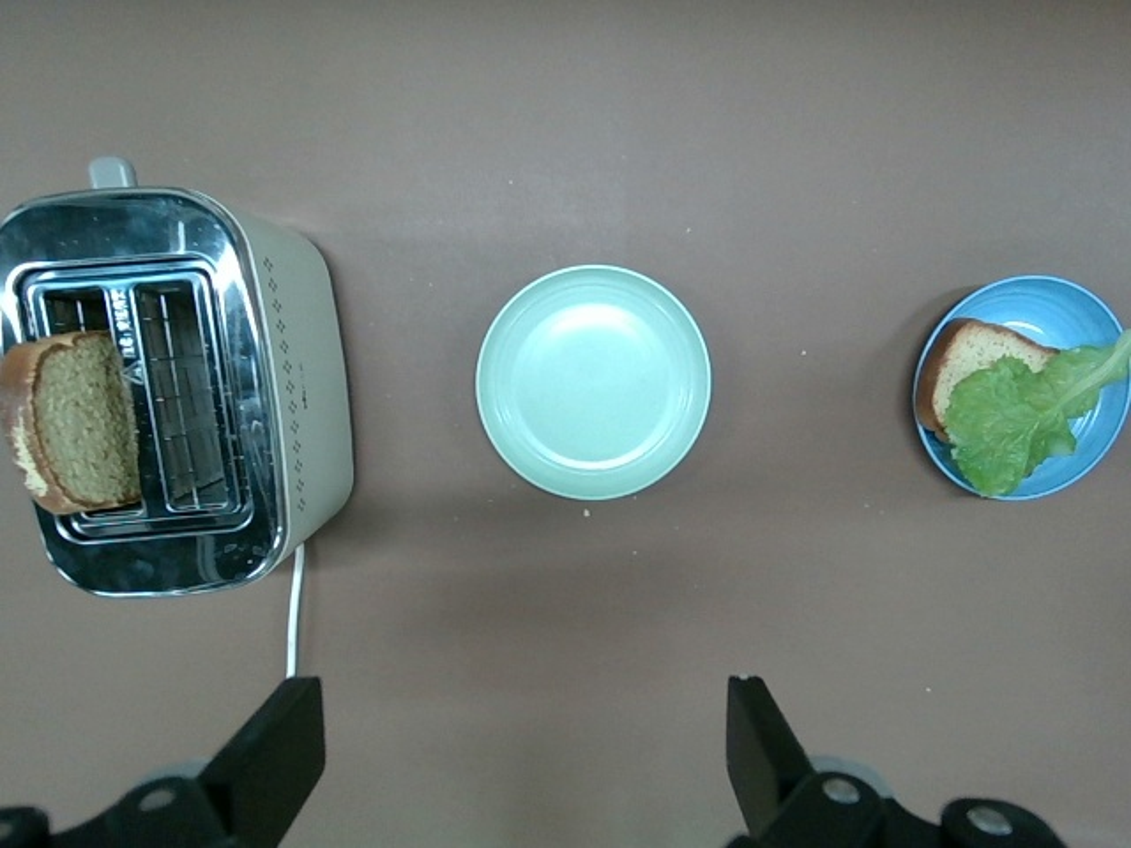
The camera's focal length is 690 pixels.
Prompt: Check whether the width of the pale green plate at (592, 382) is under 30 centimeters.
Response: Yes.

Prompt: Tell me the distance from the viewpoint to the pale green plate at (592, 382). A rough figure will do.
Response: About 59 centimeters.

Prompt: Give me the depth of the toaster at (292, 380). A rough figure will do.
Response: About 45 centimeters.

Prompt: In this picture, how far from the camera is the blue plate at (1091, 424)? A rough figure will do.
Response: About 61 centimeters.

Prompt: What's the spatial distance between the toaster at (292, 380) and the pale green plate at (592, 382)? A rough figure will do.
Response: About 25 centimeters.

